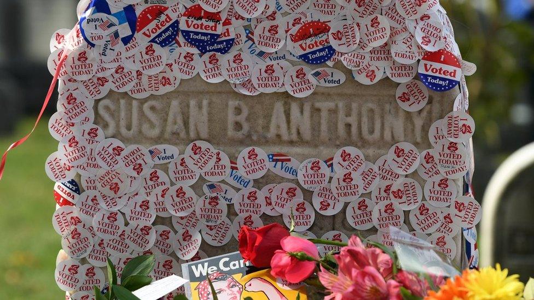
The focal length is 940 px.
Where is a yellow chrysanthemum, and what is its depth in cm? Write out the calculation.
Position in the image: (493, 284)
Endpoints: (464, 283), (523, 287)
Apparent span = √((523 - 464)² + (287 - 283)²) = 59 px
Physical span ≈ 5.6 cm
Depth = focal length × physical span / apparent span = 940 × 5.6 / 59 = 89.2 cm
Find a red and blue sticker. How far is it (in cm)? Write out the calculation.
Position in the image: (440, 70)
Endpoints: (419, 62), (460, 78)
Apparent span = √((460 - 419)² + (78 - 62)²) = 44 px
Physical span ≈ 5.3 cm
Depth = focal length × physical span / apparent span = 940 × 5.3 / 44 = 113.2 cm
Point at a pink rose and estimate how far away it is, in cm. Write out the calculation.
Position in the image: (291, 262)
Endpoints: (278, 276), (310, 241)
Apparent span = √((310 - 278)² + (276 - 241)²) = 47 px
Physical span ≈ 5.0 cm
Depth = focal length × physical span / apparent span = 940 × 5.0 / 47 = 100.0 cm
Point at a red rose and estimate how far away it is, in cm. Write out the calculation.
Position in the image: (261, 243)
Endpoints: (242, 256), (285, 228)
Apparent span = √((285 - 242)² + (256 - 228)²) = 51 px
Physical span ≈ 5.8 cm
Depth = focal length × physical span / apparent span = 940 × 5.8 / 51 = 106.9 cm
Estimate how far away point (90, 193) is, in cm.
118.0
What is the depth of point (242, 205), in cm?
119.2
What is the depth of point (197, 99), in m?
1.180
